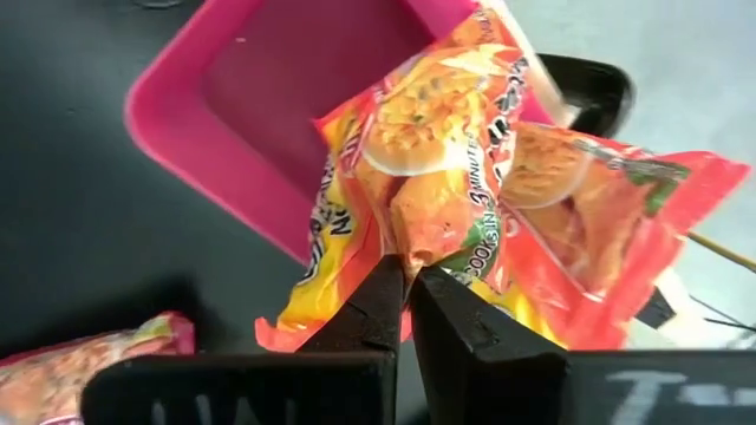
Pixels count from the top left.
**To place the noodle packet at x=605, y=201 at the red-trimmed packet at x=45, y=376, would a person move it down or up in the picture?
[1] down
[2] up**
1

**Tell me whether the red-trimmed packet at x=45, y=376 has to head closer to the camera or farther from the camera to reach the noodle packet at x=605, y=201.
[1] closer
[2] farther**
1

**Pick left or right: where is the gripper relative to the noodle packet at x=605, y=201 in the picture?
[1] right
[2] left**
2

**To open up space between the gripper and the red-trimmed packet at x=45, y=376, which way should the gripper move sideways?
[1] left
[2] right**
2

